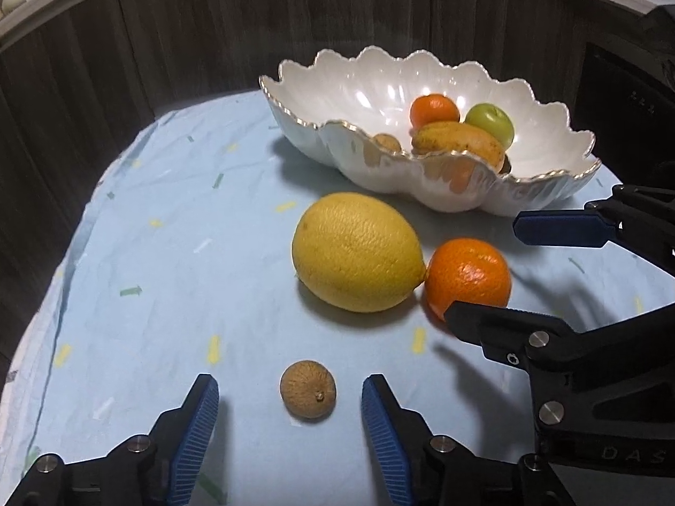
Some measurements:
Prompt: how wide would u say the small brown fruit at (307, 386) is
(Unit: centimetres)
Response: 2.1

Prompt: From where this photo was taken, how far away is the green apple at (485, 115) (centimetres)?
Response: 20.9

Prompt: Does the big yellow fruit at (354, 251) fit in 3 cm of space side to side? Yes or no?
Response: no

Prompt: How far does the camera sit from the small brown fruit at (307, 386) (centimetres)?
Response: 12.0

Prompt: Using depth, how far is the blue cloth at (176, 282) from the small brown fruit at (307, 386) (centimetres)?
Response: 10.2

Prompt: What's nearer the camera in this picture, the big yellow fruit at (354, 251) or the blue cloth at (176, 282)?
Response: big yellow fruit

